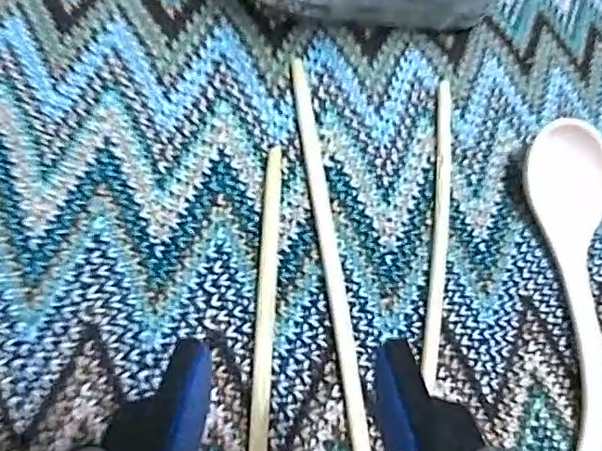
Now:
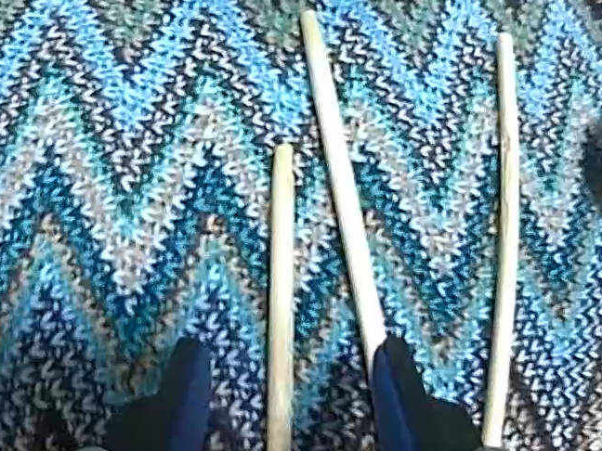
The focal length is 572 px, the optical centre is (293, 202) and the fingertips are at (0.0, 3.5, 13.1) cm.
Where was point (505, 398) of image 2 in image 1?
[439, 347]
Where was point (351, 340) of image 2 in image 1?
[319, 289]
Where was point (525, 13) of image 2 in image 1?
[463, 69]
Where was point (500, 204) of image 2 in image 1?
[435, 203]
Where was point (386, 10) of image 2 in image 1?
[354, 62]
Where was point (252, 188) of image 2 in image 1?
[251, 178]
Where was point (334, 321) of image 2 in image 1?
[307, 274]
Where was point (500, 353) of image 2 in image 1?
[434, 311]
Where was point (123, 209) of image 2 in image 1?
[158, 184]
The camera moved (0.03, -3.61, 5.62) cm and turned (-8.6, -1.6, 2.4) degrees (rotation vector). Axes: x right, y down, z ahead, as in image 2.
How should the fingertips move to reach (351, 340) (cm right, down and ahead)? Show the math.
In image 1: (319, 289)
Lens distortion: small
With the camera's turn undone = (319, 289) rotated by (8.6, 1.6, -2.4) degrees = (336, 201)
Parallax in y = 201 - 340 = -139 px
Pixels from centre = 201 - 202 = -1 px
Depth = (focal length * move down - pixels from centre * move ahead) / parallax = (572 * (-3.61) - (-1) * 5.62) / (-139) = (-2064.92 - (-5.62)) / (-139) = -2059.3 / (-139) = 14.8 cm
Right of the camera = (x - centre x) * depth / focal length = (351 - 293) * 14.8 / 572 = 1.5 cm
Down from the camera = (y - centre y) * depth / focal length = (340 - 202) * 14.8 / 572 = 3.6 cm
Offset = (right, down, depth) - fingertips = (1.5, 3.6, 14.8) - (0.0, 3.5, 13.1) = (1.5, 0.1, 1.7) cm
Is that point where the fingertips would close? no
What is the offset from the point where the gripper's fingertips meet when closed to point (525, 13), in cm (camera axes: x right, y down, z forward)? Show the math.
In image 1: (463, 69)
Lens distortion: too large to triangulate
Depth: about 18.8 cm
Right of the camera: about 8.4 cm
Down from the camera: about -6.9 cm
Offset = (right, down, depth) - fingertips = (8.4, -6.9, 18.8) - (0.0, 3.5, 13.1) = (8.4, -10.4, 5.7) cm
Is that point where the fingertips would close? no
